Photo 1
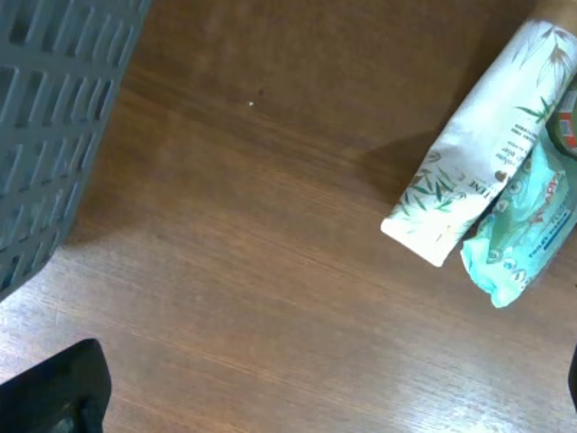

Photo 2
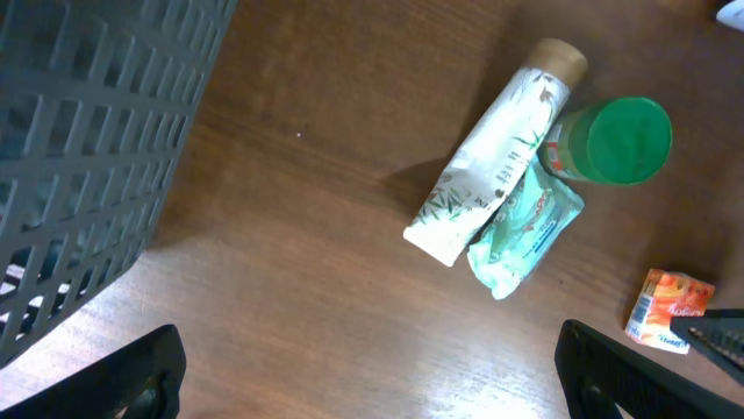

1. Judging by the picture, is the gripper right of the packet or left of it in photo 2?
left
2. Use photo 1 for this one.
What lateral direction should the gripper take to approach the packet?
right
